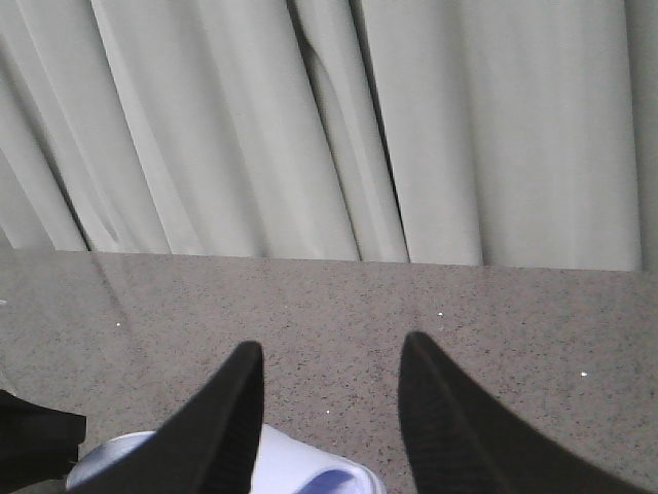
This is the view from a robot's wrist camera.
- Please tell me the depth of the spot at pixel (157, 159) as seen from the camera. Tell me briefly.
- Close to 768 mm.
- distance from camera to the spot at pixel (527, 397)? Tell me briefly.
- 420 mm, roughly.
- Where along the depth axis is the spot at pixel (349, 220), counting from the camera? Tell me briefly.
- The camera is 700 mm from the spot at pixel (349, 220).
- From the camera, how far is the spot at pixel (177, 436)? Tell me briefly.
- Close to 75 mm.
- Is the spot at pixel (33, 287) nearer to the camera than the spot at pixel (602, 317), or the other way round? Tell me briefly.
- Closer: the spot at pixel (602, 317)
